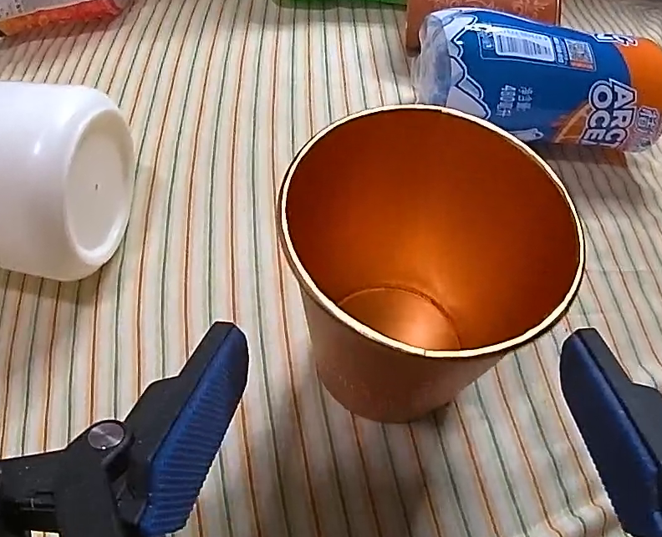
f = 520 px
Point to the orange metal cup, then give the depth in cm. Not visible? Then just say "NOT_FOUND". (x=427, y=257), 17.2cm
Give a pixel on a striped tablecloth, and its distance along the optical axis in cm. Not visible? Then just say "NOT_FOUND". (x=231, y=73), 27.5cm
